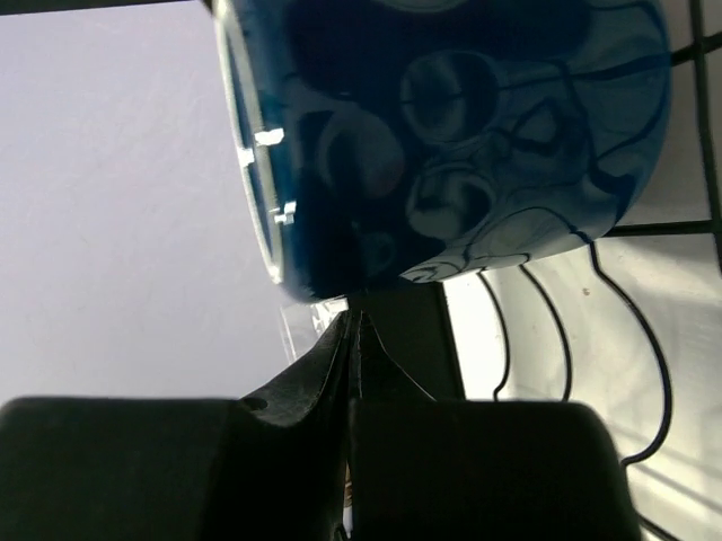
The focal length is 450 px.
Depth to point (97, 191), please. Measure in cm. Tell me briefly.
The camera is separated from point (97, 191) by 57.3 cm.

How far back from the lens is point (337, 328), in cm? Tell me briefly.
Point (337, 328) has a depth from the camera of 12.4 cm.

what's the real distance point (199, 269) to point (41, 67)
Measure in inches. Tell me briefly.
Point (199, 269) and point (41, 67) sit about 12.1 in from each other.

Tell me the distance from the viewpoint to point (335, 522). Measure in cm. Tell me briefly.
From the lens, point (335, 522) is about 7.9 cm away.

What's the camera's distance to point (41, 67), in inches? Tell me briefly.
Measured from the camera, point (41, 67) is 20.9 in away.

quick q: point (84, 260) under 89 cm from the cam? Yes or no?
Yes.

